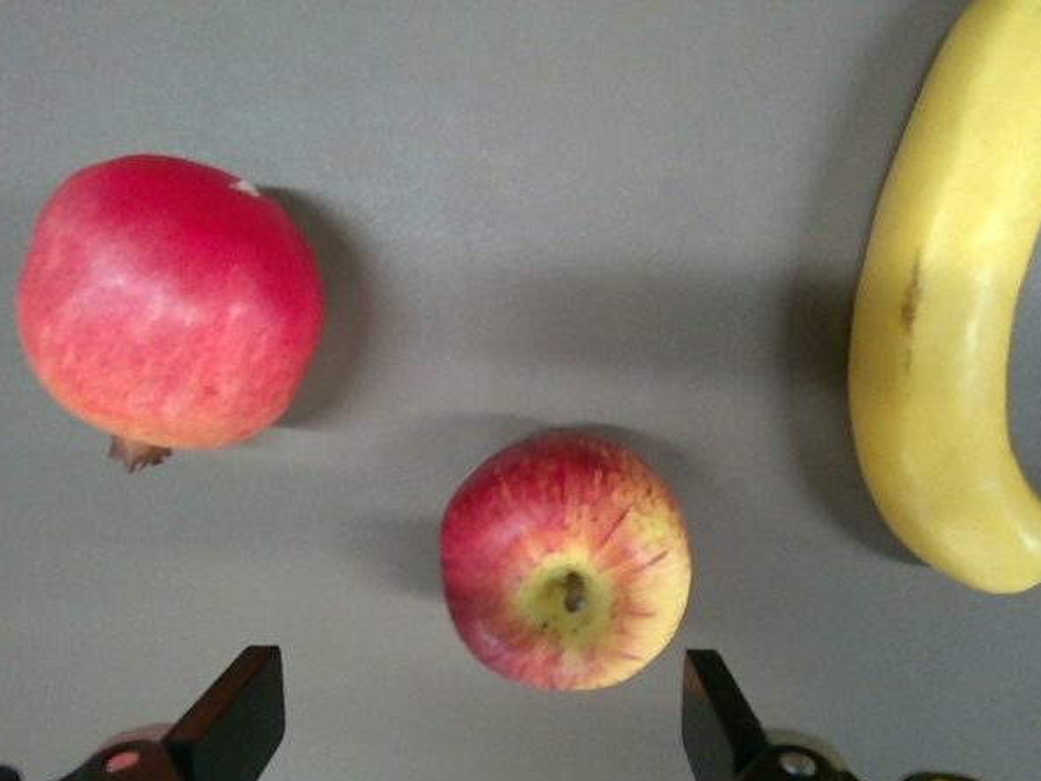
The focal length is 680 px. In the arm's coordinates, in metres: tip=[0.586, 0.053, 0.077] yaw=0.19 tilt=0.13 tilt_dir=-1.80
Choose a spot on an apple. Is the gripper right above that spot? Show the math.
Apple: pixel (564, 534)
Going straight down, the gripper lands at: (490, 643)
Error right in the picture ≈ 0.020 m
Error up in the picture ≈ 0.032 m
Picture right, in the arm's axes = (cos(yaw), sin(yaw)) = (cos(0.19), sin(0.19)) = (0.982, 0.189)
Picture up, in the arm's axes = (-sin(yaw), cos(yaw)) = (-0.189, 0.982)
Move = error right × picture right + error up × picture up = 0.020 × (0.982, 0.189) + 0.032 × (-0.189, 0.982) = (0.014, 0.035) m
New position = tip + move = (0.586, 0.053) + (0.014, 0.035) = (0.600, 0.088) m
Length of the move = √(0.014² + 0.035²) = 0.038 m
Lined up (within 0.02 m)? 0.038 ≥ 0.02, so no
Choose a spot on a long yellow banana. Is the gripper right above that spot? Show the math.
Long yellow banana: pixel (989, 136)
Going straight down, the gripper lands at: (490, 643)
Error right in the picture ≈ 0.130 m
Error up in the picture ≈ 0.130 m
Picture right, in the arm's axes = (cos(yaw), sin(yaw)) = (cos(0.19), sin(0.19)) = (0.982, 0.189)
Picture up, in the arm's axes = (-sin(yaw), cos(yaw)) = (-0.189, 0.982)
Move = error right × picture right + error up × picture up = 0.130 × (0.982, 0.189) + 0.130 × (-0.189, 0.982) = (0.103, 0.152) m
New position = tip + move = (0.586, 0.053) + (0.103, 0.152) = (0.689, 0.205) m
Length of the move = √(0.103² + 0.152²) = 0.184 m
Lined up (within 0.02 m)? 0.184 ≥ 0.02, so no
